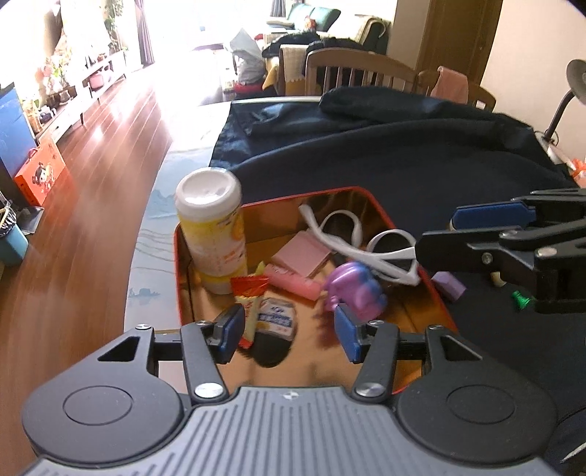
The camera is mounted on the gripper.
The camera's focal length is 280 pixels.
Operator: Taking x as the pixel column, increasing rightward, which object would argmin over x return: the pink tube or the purple block at (449, 286)?
Robot: the pink tube
Operator: If the purple block at (449, 286) tows the purple toy behind it, which way is the pair heading in the image, left or right?
Robot: right
Operator: If you ran a tape measure from the lens to each object, which of the purple block at (449, 286) or the white cap at (209, 194) would give the larger reading?
Robot: the purple block
Operator: Moving the white cap at (209, 194) and the purple block at (449, 286) only sideways so that one eclipses the other as seen from the camera, which gets eclipsed, the purple block at (449, 286) or the white cap at (209, 194)?
Robot: the purple block
Operator: Suppose the robot picks up the white cap at (209, 194), then the purple toy. Which way does its hand move between the picks, left or right?
Robot: right
